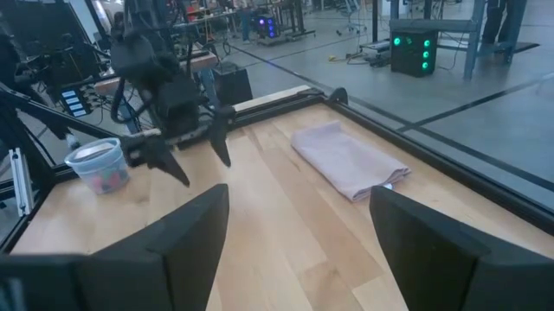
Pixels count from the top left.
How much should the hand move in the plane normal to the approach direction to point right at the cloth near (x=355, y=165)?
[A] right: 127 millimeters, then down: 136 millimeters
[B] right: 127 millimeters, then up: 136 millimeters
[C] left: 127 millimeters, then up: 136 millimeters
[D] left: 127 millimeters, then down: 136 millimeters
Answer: A
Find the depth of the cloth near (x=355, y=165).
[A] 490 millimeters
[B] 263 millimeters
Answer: A
